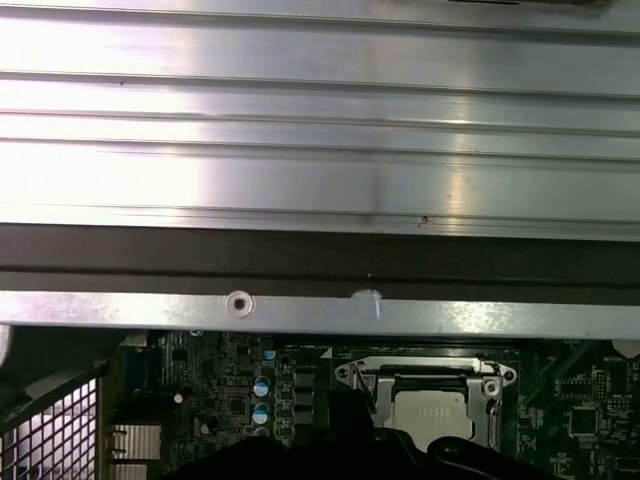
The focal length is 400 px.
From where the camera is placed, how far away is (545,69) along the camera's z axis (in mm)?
242

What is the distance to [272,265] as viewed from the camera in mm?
71

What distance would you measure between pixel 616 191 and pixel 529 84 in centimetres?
8.8

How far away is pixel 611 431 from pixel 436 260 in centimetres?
23.7

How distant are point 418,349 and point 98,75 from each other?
0.247m

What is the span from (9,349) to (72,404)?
0.110m

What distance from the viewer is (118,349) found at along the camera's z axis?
0.640ft

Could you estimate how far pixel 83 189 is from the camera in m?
0.238

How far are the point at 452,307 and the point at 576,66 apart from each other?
0.249 m

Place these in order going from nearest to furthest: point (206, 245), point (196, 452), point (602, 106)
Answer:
1. point (206, 245)
2. point (196, 452)
3. point (602, 106)

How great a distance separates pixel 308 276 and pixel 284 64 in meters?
0.203

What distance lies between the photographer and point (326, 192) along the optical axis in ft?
0.796

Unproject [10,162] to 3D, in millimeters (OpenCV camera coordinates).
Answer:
(-187, -49, 236)

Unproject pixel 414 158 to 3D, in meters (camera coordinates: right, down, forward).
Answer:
(0.058, -0.053, 0.243)

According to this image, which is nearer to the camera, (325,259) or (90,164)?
(325,259)

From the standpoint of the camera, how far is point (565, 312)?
7.3 centimetres

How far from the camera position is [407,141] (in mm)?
242

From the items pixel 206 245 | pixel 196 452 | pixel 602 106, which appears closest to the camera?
pixel 206 245

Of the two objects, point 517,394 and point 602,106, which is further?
point 602,106

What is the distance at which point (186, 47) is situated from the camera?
23.5 centimetres

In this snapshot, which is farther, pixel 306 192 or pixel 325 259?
pixel 306 192

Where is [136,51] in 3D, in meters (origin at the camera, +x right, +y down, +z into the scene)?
(-0.110, -0.116, 0.235)

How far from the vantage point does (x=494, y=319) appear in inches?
2.86
